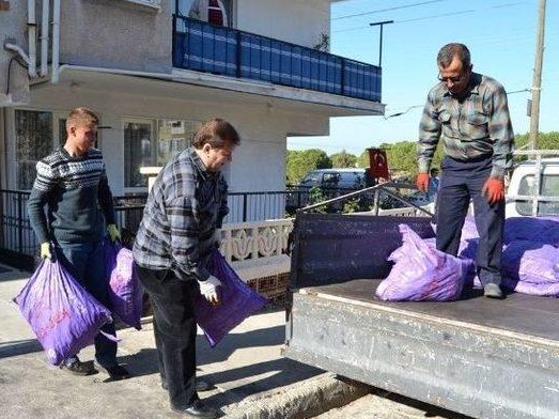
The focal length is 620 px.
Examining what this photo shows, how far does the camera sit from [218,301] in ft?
11.6

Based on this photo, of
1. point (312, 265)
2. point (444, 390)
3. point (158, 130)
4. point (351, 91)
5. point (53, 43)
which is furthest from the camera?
point (351, 91)

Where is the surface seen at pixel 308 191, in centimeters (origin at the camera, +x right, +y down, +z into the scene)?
(64, -39, 1370)

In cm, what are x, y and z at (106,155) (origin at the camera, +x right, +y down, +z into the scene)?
(-286, -89, 1035)

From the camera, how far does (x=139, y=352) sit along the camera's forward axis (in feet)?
15.9

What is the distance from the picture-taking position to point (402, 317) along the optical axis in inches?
129

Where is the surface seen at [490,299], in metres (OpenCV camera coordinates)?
(1.35, 0.58, 3.93)

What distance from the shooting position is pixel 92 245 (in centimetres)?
421

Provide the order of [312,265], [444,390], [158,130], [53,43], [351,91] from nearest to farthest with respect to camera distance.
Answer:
1. [444,390]
2. [312,265]
3. [53,43]
4. [158,130]
5. [351,91]

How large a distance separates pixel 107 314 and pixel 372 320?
1.68 meters

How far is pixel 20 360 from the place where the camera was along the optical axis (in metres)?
4.55

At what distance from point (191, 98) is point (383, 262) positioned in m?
8.06

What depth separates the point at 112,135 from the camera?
10.4 m

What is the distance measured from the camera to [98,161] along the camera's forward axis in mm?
4193

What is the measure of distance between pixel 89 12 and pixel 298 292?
640 centimetres

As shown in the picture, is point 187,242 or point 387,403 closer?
point 187,242

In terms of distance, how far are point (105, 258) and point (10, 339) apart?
4.78 feet

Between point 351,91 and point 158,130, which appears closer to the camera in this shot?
point 158,130

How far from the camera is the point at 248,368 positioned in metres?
4.64

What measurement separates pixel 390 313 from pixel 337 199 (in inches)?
33.1

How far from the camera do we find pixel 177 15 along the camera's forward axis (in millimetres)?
10329

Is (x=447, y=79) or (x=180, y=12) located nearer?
(x=447, y=79)

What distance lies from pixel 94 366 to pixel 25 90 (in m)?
4.80
